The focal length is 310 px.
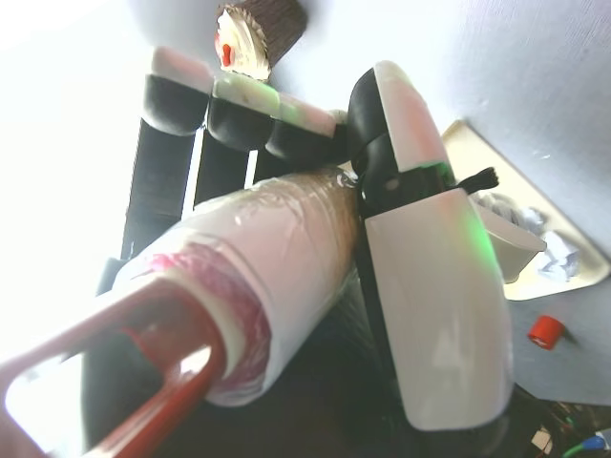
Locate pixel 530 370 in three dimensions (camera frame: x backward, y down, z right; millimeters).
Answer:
(-550, 236, 420)

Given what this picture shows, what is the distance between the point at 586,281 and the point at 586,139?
161 millimetres

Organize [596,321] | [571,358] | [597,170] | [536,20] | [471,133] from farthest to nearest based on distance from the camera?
[571,358] > [596,321] > [471,133] > [597,170] > [536,20]

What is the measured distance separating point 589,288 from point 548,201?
0.381 feet

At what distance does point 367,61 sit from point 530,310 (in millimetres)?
360

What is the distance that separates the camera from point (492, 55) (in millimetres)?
173

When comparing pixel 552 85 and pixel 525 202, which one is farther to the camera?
pixel 525 202

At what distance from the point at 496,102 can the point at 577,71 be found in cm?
4.9

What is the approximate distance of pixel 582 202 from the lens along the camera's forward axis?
0.675 feet

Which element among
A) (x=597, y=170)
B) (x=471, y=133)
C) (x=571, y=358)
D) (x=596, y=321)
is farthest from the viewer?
(x=571, y=358)

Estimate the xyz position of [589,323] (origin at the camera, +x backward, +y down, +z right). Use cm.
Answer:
(-31.3, 8.5, 30.7)

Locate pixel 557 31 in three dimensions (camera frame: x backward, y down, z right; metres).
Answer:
(-0.142, -0.108, 0.125)

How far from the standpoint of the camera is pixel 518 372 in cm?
60.5

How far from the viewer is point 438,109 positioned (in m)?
0.232

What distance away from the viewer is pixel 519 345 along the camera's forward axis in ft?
1.614

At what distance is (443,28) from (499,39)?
3.5 cm

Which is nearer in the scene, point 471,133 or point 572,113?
point 572,113

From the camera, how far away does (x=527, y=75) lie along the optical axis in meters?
0.168

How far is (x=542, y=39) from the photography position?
0.488 feet

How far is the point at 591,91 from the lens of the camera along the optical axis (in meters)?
0.151

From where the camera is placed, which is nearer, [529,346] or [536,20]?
[536,20]

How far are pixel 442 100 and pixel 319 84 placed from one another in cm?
13.8

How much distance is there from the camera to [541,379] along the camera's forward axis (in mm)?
544
